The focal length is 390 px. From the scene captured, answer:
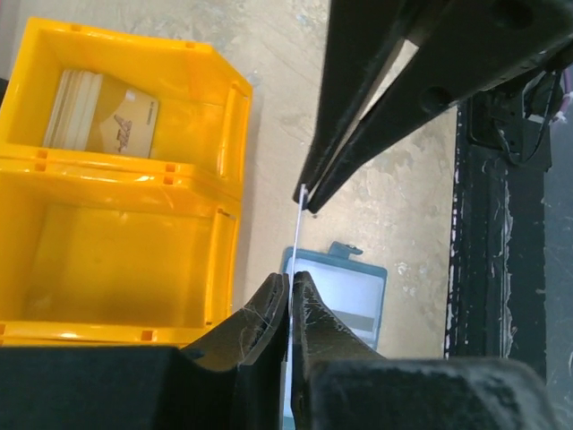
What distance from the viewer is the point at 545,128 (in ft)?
1.468

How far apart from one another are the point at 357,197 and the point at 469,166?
14.3 cm

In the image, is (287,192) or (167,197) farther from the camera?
(287,192)

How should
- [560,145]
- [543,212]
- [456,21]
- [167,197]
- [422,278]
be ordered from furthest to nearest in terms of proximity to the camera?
[560,145], [543,212], [422,278], [167,197], [456,21]

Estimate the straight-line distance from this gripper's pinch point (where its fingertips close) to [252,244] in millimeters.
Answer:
224

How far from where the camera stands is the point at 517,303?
385 millimetres

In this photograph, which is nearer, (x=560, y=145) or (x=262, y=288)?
(x=262, y=288)

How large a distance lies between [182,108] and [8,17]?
19.0cm

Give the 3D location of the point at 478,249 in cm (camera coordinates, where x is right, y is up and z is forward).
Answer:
(20.6, -3.7, 39.8)

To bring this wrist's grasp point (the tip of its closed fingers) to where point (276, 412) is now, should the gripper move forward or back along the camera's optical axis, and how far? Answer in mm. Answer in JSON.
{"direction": "back", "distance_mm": 68}

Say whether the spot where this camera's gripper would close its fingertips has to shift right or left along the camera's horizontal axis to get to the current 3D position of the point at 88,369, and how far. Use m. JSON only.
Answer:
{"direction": "left", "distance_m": 0.018}

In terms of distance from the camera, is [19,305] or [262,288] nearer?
[262,288]

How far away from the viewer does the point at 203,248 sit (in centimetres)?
35.8

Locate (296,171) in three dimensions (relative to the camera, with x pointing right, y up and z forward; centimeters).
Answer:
(1.1, 4.4, 39.6)

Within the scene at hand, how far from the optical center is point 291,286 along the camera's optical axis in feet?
0.409

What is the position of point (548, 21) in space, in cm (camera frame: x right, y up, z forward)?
(4.7, 3.5, 6.6)

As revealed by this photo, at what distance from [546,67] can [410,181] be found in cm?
17.6

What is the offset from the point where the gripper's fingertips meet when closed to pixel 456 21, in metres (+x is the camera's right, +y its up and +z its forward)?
(0.034, 0.067, -0.069)

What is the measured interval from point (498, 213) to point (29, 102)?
0.453 m

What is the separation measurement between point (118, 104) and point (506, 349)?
0.442 m

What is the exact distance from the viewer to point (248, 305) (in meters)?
0.106

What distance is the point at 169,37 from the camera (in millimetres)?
416

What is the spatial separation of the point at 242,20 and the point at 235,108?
0.143 meters

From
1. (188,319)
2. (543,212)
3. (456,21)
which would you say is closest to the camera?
(456,21)

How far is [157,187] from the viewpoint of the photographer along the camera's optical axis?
0.293 m

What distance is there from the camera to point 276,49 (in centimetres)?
43.3

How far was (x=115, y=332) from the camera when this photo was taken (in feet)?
0.849
